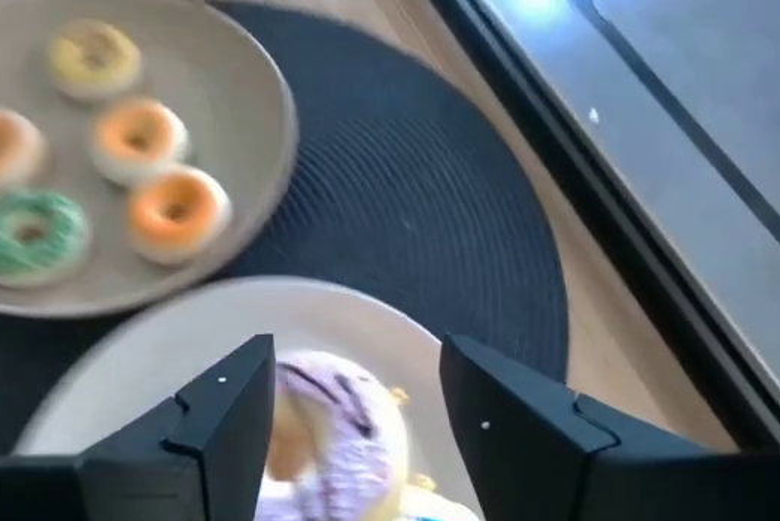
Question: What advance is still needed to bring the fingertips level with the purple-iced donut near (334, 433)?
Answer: 0.032 meters

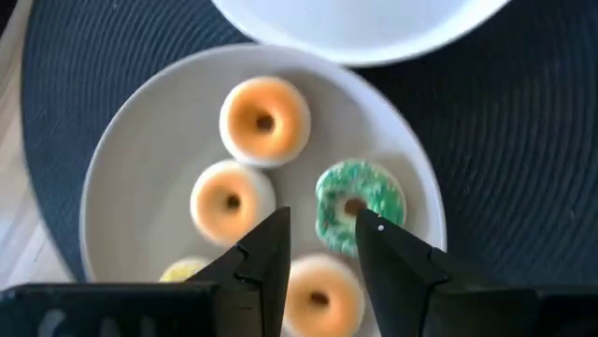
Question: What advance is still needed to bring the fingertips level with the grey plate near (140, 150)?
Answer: 0.078 meters

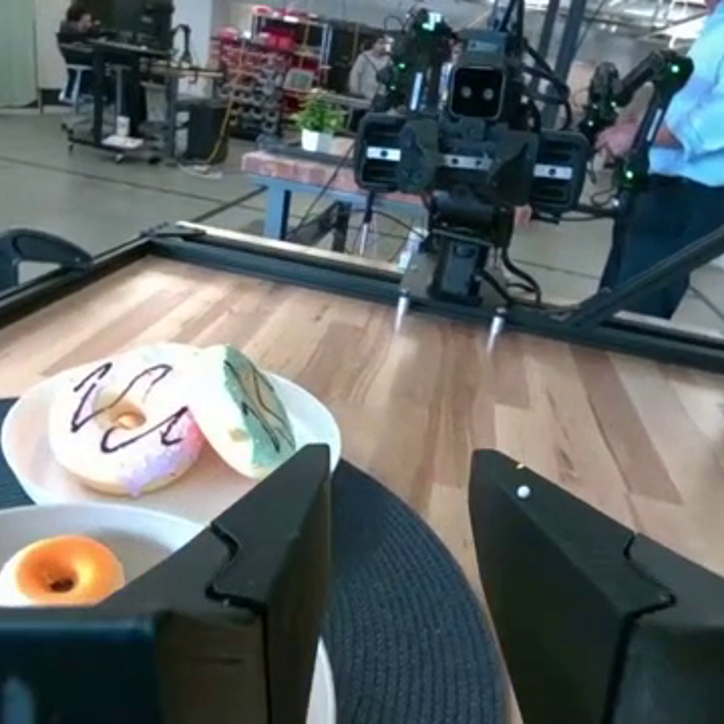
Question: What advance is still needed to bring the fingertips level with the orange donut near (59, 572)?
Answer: 0.129 meters

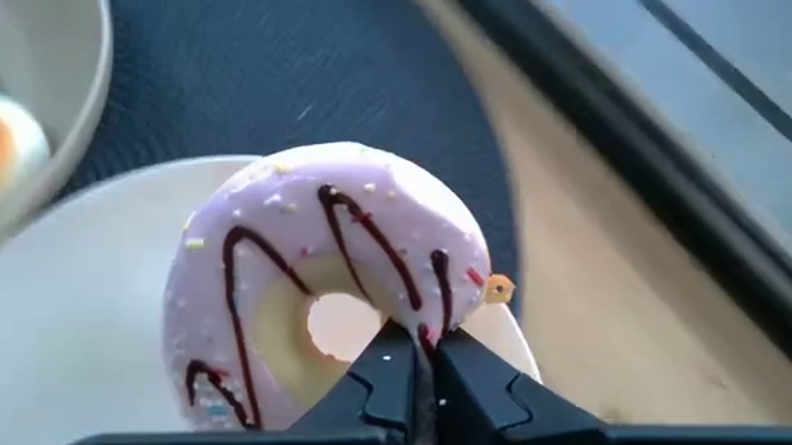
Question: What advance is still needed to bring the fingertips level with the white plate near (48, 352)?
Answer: 0.038 meters

